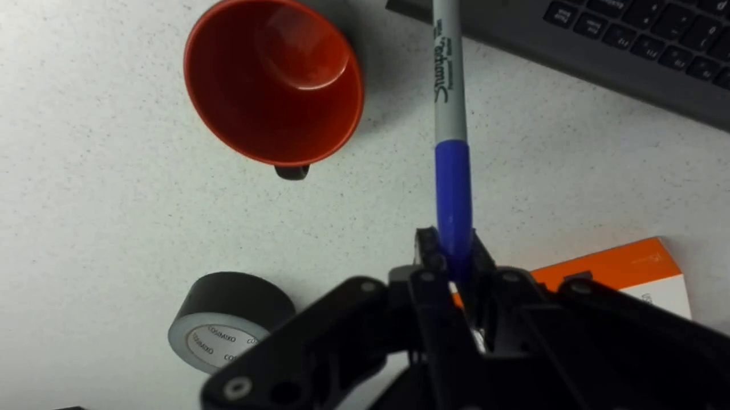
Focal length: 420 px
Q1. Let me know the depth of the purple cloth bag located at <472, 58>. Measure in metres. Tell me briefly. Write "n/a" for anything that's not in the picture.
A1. n/a

Q2. Is there a marker in view?
A2. yes

